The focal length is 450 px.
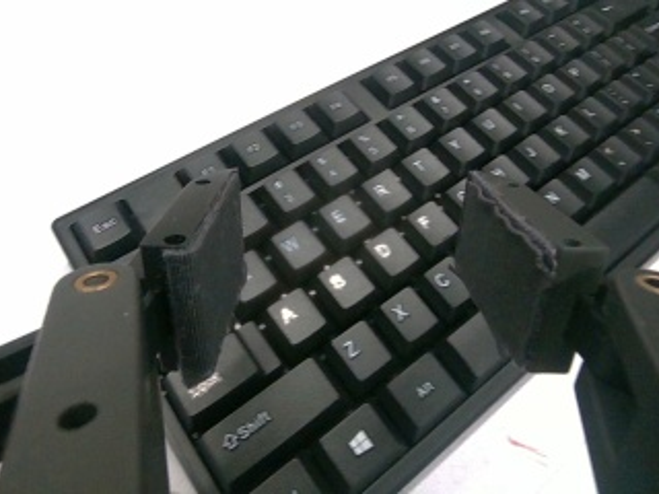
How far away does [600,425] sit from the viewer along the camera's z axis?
0.071 m

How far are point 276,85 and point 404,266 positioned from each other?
11.4cm

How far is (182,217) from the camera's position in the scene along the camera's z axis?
85 millimetres

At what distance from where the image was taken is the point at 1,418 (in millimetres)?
65

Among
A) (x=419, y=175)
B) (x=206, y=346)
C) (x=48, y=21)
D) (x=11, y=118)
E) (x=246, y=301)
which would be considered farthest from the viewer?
(x=48, y=21)

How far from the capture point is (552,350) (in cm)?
8.4

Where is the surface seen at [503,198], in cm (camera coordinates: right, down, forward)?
(3.7, -1.0, 9.6)

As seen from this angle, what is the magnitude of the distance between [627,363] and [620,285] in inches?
0.57

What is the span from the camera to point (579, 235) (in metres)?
0.081

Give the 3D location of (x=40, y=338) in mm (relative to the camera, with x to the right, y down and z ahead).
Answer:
(-41, 13, 62)

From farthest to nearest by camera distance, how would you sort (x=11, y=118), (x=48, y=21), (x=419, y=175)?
(x=48, y=21) > (x=11, y=118) > (x=419, y=175)

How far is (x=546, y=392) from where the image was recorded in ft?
0.487

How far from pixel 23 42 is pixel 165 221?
19.2cm

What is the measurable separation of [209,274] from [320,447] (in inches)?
2.46

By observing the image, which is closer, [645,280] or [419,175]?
[645,280]

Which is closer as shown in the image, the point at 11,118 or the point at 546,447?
the point at 546,447

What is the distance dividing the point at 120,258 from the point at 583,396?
0.425 feet

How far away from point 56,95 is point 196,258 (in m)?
0.165

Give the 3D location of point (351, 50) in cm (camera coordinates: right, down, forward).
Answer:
(1.1, -9.9, 22.4)

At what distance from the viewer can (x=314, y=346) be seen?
0.437 ft

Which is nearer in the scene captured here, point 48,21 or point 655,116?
point 655,116

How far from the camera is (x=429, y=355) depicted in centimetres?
13.2

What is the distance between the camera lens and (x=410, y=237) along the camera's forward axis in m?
0.153
